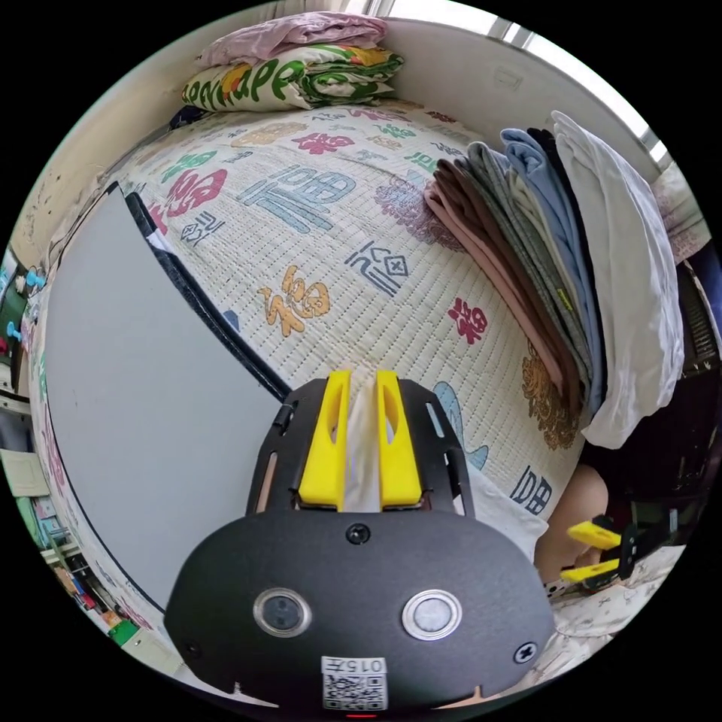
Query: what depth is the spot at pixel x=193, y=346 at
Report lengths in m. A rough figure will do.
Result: 0.25
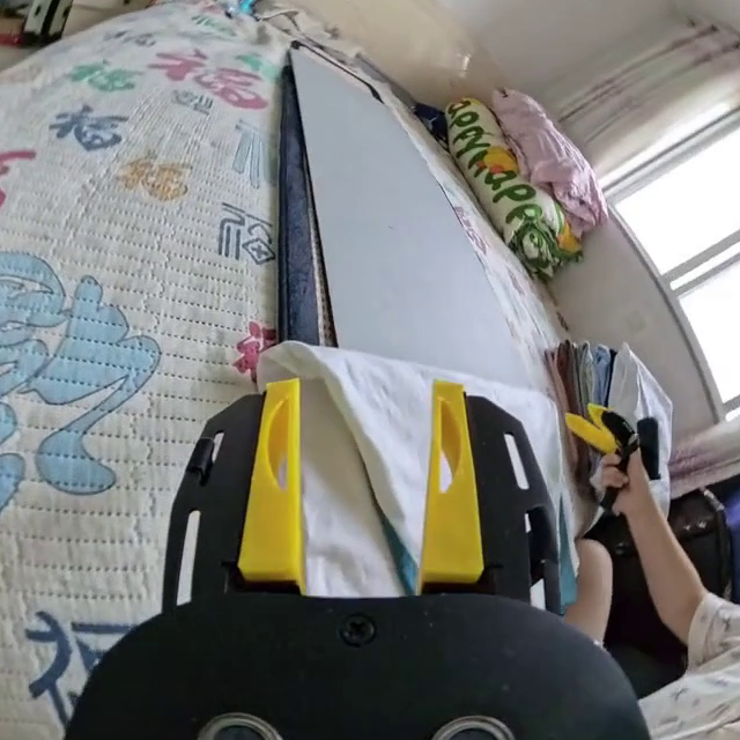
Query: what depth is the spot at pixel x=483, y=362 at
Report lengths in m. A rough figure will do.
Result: 0.71
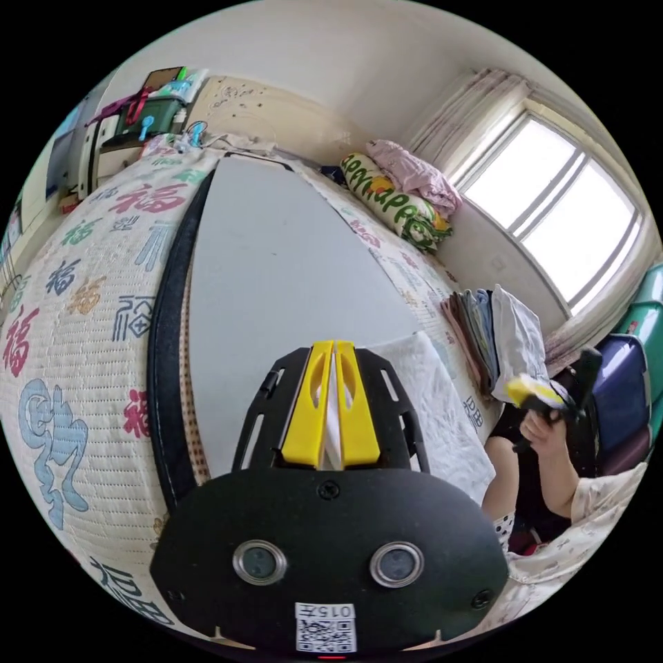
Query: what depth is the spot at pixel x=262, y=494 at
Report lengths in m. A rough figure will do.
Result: 0.04
